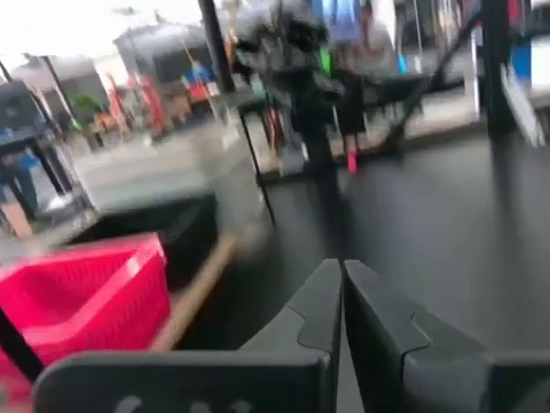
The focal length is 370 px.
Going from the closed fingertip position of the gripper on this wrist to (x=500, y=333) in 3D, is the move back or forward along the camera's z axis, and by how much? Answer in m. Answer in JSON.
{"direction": "forward", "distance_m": 0.123}

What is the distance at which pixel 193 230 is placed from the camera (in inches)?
15.44

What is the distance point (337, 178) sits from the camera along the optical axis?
52.0 cm

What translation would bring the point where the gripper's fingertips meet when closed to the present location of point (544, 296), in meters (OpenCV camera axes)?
(0.170, 0.043, 0.135)

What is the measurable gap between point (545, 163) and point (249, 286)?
0.350m

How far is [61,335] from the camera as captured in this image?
24.5 cm

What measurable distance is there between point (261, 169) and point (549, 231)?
441mm

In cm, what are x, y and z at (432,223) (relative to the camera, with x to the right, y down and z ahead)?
(15.9, 1.7, 36.2)

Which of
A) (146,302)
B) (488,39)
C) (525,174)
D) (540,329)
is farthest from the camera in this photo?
(488,39)

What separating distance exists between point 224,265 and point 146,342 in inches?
4.85

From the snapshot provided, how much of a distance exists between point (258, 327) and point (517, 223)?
25.0cm

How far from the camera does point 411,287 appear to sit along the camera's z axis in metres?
0.295

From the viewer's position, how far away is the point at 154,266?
330 mm

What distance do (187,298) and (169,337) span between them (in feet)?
0.165

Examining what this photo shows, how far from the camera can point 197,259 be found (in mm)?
399

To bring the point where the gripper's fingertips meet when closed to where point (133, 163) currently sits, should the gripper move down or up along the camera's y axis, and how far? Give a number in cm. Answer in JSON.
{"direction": "up", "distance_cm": 6.9}

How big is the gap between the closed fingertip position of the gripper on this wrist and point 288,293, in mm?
240

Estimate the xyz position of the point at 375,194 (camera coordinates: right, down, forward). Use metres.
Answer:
(0.124, -0.015, 0.450)

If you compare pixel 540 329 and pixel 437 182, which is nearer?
pixel 540 329

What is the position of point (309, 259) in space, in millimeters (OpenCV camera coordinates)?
(36, 54, 375)

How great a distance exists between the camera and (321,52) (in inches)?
21.12

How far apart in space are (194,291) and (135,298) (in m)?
0.083

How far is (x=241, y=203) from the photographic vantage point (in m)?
0.485

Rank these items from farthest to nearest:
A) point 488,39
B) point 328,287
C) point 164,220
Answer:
point 488,39 > point 164,220 > point 328,287

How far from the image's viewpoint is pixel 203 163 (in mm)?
428

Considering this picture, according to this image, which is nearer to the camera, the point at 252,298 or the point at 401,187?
the point at 252,298

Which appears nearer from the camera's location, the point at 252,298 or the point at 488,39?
the point at 252,298
